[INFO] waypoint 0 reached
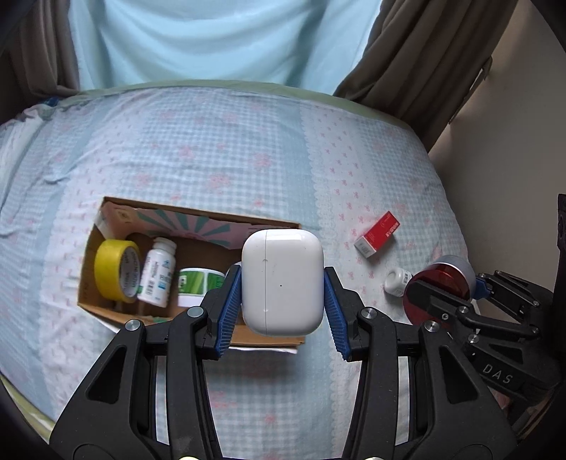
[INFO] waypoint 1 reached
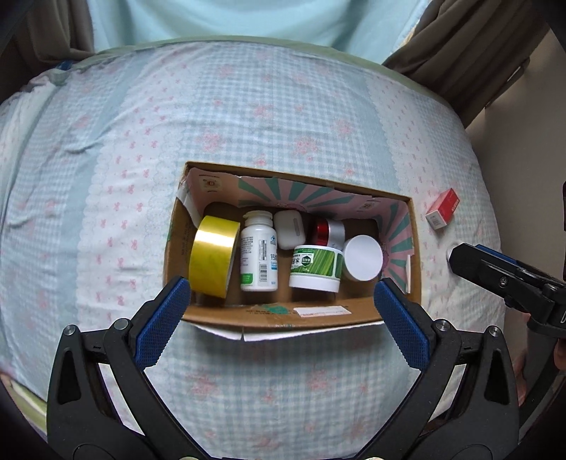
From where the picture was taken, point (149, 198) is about 0.30 meters away.
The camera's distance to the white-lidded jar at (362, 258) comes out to 0.30 meters.
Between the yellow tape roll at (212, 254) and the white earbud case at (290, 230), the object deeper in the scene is the white earbud case.
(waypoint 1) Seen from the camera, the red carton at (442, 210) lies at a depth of 0.37 meters.
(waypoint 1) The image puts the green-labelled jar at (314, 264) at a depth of 0.26 meters.
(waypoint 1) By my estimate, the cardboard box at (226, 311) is 0.23 meters from the camera.
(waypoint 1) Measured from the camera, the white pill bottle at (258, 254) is 0.27 meters away.
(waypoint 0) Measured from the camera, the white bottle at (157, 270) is 0.28 meters away.
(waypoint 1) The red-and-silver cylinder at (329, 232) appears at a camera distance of 0.29 meters.
